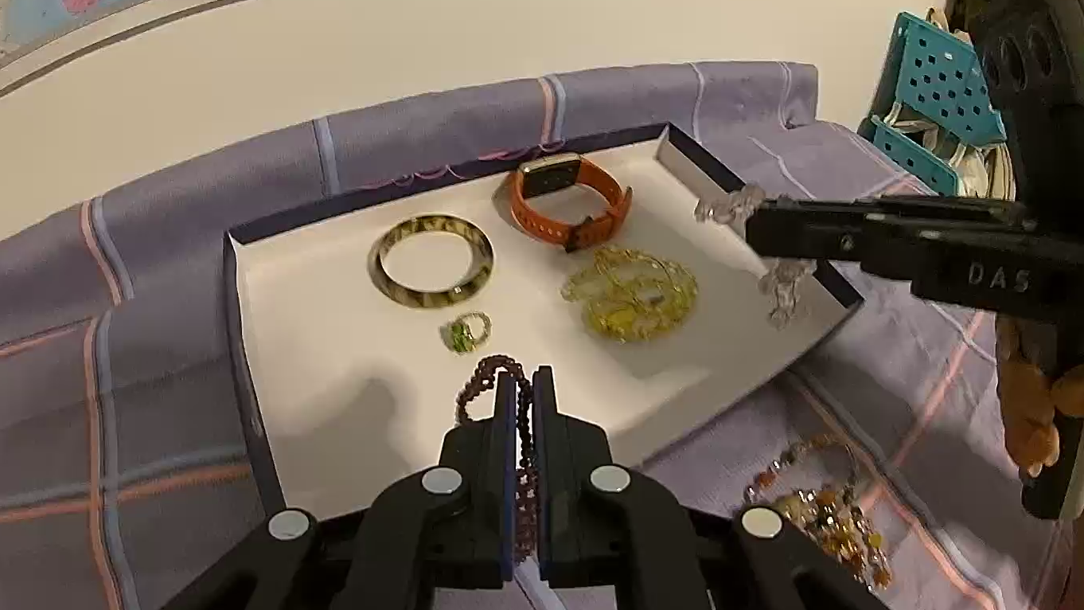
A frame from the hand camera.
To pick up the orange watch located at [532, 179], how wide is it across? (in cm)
Approx. 6.9 centimetres
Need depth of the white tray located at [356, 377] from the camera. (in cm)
Approx. 20.6 centimetres
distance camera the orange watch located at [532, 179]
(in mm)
Approx. 290 millimetres
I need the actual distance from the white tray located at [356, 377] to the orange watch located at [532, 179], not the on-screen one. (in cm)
Approx. 15.5 centimetres
